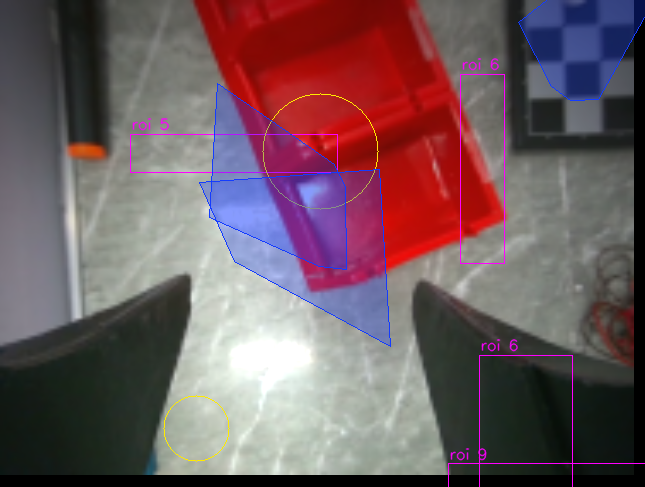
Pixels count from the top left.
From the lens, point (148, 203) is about 40 centimetres away.
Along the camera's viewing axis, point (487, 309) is 40 centimetres out.
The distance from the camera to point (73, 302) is 41 centimetres.
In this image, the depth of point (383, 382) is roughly 40 centimetres.
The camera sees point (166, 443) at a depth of 40 centimetres.
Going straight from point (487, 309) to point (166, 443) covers 36 centimetres.
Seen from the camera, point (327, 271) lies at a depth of 36 centimetres.
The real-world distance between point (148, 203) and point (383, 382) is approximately 31 centimetres.
